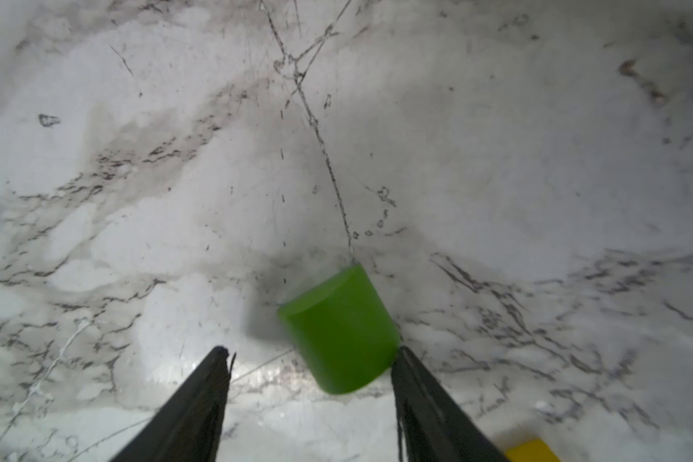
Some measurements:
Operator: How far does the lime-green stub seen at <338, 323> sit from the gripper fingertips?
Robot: I'd put it at 0.021 m.
